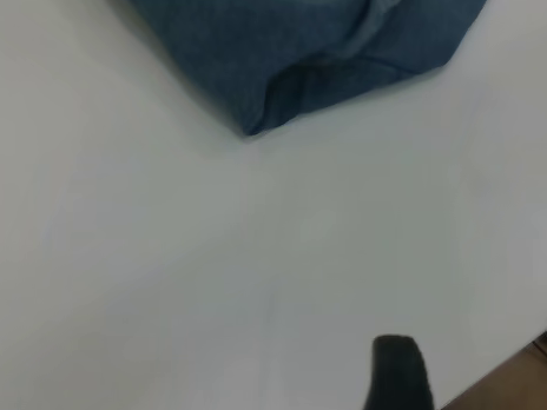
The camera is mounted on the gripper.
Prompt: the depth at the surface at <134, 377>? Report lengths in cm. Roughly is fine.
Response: 41 centimetres

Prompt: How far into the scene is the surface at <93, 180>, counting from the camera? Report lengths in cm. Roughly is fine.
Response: 46 centimetres

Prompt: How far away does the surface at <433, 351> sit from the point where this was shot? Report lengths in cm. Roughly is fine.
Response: 43 centimetres

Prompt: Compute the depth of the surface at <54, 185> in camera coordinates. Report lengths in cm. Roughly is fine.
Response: 46 centimetres

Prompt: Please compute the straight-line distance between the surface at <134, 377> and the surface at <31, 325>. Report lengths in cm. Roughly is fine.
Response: 7 centimetres

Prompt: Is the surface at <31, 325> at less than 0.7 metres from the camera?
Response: Yep

